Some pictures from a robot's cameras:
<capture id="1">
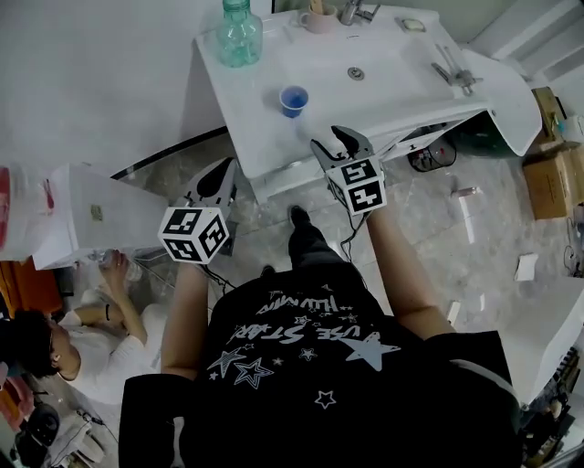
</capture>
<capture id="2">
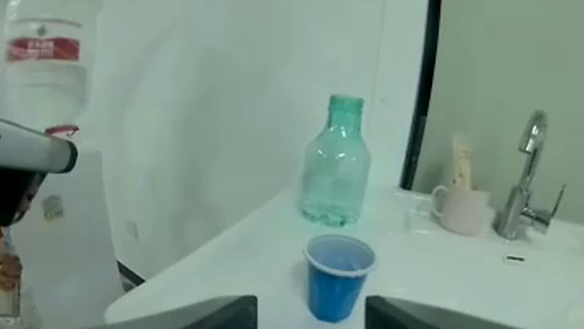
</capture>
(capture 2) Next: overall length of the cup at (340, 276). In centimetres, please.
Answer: around 9.4 cm
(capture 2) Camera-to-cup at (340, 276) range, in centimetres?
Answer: around 22.4 cm
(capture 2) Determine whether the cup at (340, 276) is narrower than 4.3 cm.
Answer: nope
